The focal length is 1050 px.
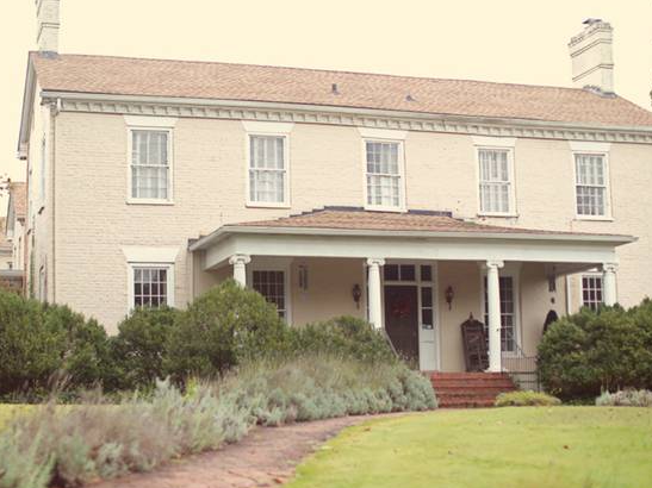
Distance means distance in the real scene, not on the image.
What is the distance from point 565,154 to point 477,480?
64.1 ft

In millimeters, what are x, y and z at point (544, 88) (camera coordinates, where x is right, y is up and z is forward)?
(6203, 4425, 30204)

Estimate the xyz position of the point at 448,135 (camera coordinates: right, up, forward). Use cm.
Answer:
(305, 271, 2633)

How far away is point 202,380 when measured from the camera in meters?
17.8

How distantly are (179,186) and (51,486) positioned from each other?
50.2ft

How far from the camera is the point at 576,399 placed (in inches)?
842

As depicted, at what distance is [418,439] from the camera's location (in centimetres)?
1150

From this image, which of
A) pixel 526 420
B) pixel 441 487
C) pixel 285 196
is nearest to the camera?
pixel 441 487

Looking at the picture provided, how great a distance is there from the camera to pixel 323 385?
1626 cm

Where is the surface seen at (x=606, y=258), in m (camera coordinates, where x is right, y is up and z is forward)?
(6.40, -0.34, 24.25)

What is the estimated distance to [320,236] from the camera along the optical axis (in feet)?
72.4

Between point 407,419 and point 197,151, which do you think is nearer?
point 407,419

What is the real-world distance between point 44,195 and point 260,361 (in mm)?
10475

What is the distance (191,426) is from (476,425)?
12.3 ft

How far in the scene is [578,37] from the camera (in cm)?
3127

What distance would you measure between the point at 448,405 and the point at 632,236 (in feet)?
24.5

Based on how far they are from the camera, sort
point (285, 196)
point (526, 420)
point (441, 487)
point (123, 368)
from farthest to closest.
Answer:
point (285, 196) → point (123, 368) → point (526, 420) → point (441, 487)

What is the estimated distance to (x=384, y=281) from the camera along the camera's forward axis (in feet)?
82.8

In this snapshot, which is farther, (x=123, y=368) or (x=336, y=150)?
(x=336, y=150)

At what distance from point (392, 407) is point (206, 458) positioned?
7.26m

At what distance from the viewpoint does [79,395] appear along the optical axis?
19.3 m

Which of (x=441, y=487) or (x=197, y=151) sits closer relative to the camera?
(x=441, y=487)

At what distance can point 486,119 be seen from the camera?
26377 millimetres
